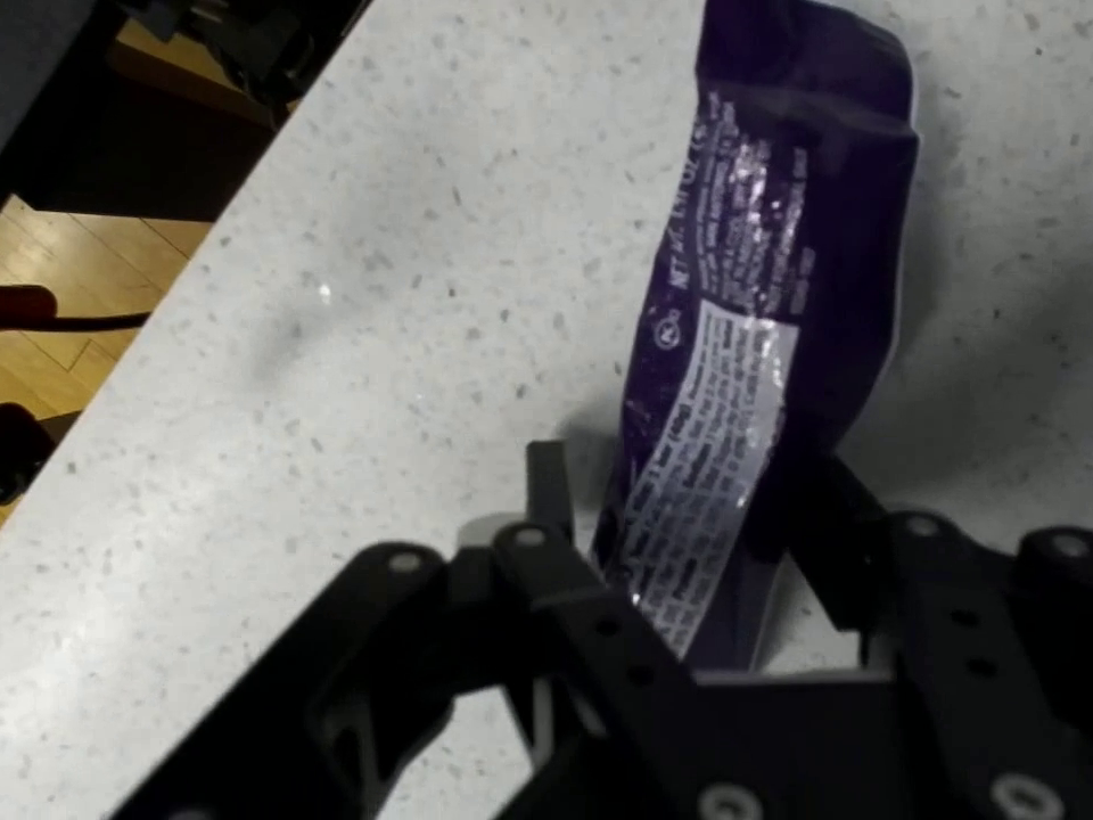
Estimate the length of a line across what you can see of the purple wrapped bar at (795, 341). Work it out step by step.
True size ≈ 4.3 cm
Endpoints: (641, 309), (886, 361)
Size in pixels = √((886 − 641)² + (361 − 309)²) = 250 px
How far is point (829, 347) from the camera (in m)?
0.13
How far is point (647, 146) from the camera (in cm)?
16.3
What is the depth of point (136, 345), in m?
0.18
